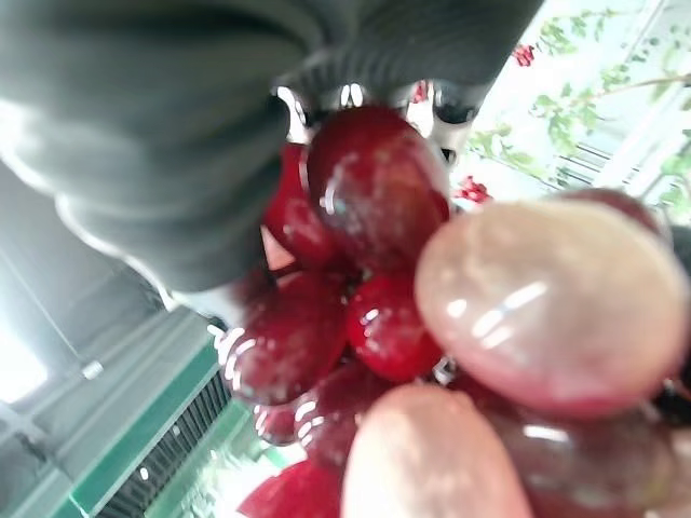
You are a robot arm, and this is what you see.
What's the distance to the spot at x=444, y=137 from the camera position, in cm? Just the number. 14.0
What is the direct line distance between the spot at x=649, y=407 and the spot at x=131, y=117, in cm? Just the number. 13.6
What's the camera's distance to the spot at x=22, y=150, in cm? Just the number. 5.9
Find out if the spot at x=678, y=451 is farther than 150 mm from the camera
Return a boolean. false
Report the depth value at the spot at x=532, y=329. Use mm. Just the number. 61
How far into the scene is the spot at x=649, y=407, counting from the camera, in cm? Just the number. 9.1
